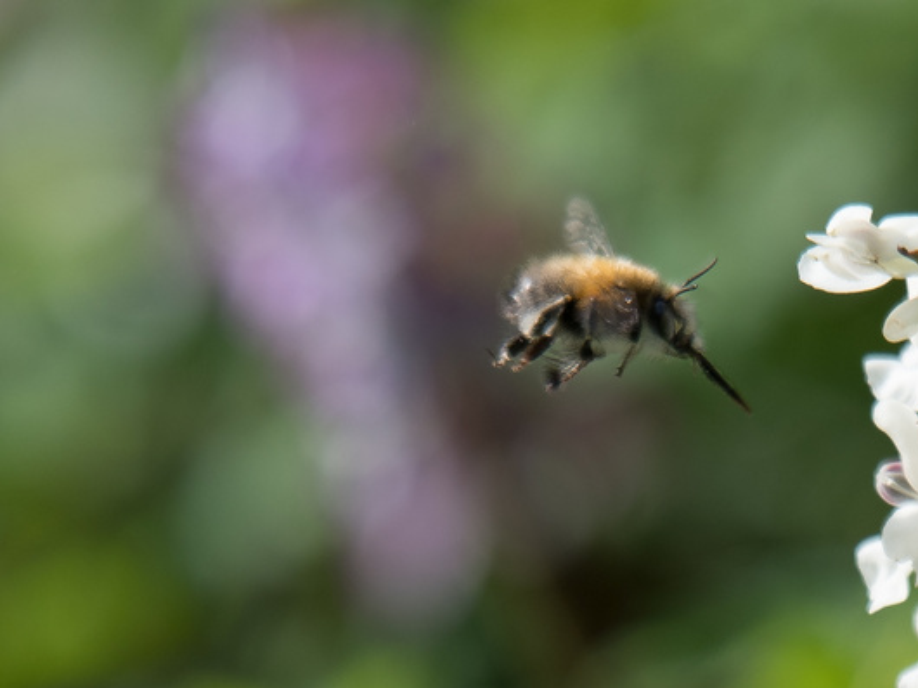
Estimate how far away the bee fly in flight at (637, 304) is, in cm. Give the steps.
Opposite edges: (573, 199), (747, 407)
Physical size ~ 2.7 cm
Size in pixels = sqrt((747 - 573)**2 + (407 - 199)**2) = 271 px
Focal length ~ 12380 px
Distance = focal length * physical size / size in pixels = 12380 * 2.7 / 271 = 123.3 cm
